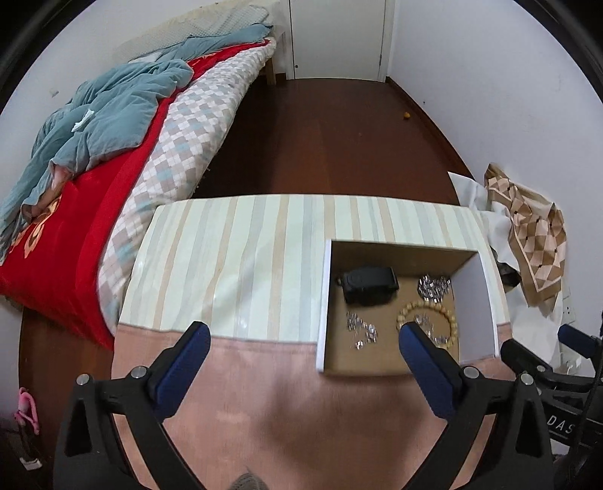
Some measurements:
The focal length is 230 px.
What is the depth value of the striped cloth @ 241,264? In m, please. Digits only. 0.289
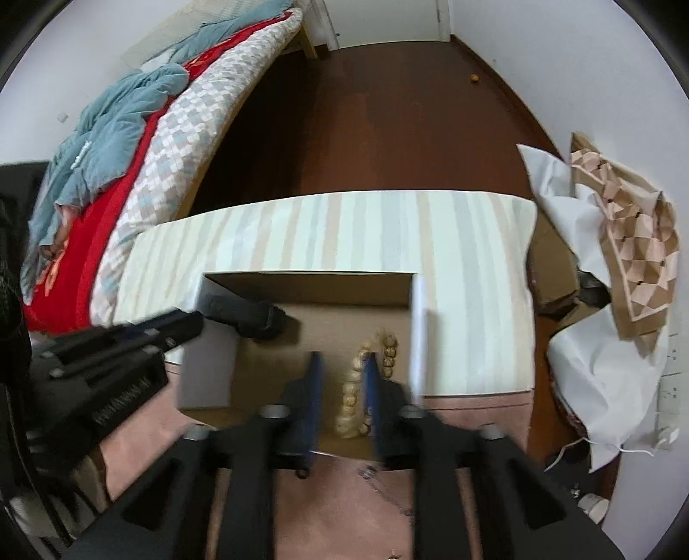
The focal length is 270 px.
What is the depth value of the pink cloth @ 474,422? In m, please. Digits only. 0.185
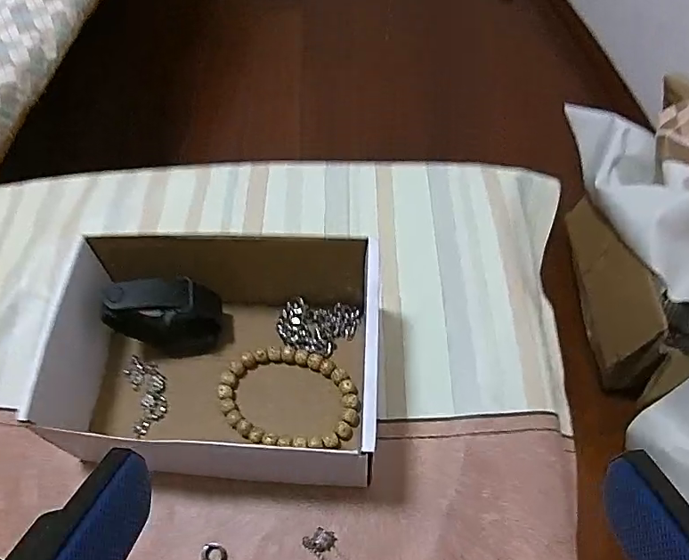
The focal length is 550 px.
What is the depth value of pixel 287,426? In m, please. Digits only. 0.311
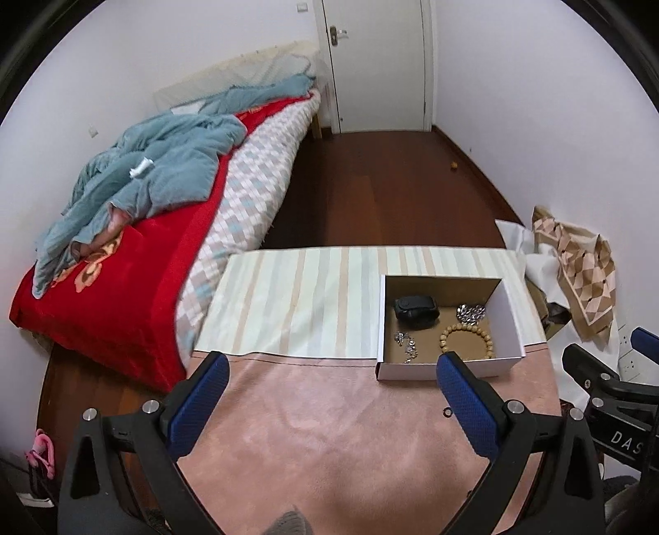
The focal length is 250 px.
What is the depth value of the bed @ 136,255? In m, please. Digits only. 0.442
